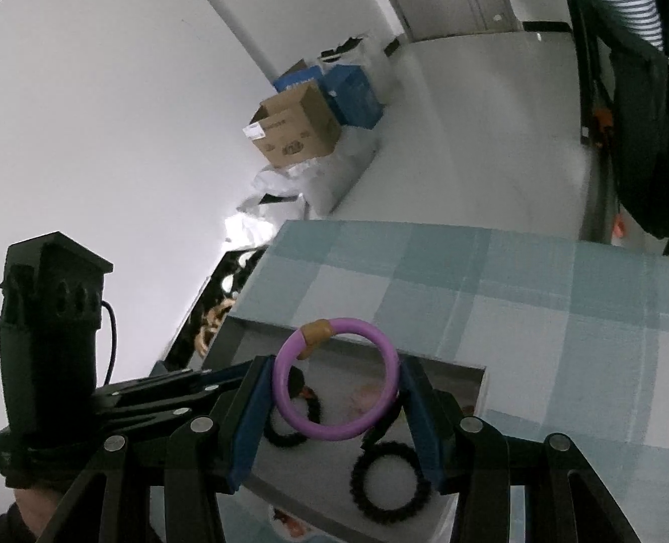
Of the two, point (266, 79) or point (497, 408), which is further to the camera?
point (266, 79)

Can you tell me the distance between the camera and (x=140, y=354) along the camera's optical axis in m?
0.875

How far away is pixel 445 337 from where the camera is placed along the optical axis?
0.197m

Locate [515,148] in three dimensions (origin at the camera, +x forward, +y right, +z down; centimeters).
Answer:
(81.1, 57.2, -39.6)

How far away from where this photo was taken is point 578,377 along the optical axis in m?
0.135

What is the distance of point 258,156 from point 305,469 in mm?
1139

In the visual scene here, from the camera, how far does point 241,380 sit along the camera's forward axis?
0.460ft

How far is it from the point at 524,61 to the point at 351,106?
0.999 meters

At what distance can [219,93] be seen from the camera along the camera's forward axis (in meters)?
0.932

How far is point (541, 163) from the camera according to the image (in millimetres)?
730

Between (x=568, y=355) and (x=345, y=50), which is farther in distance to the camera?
(x=345, y=50)

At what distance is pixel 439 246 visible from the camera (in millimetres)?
242

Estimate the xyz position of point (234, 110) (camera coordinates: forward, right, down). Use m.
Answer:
(0.997, -0.368, -0.598)

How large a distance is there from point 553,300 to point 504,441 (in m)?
0.150

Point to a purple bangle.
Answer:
[365,424]

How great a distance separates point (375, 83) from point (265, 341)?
4.414 feet

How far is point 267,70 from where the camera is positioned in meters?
1.088

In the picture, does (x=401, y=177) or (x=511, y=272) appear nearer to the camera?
(x=511, y=272)
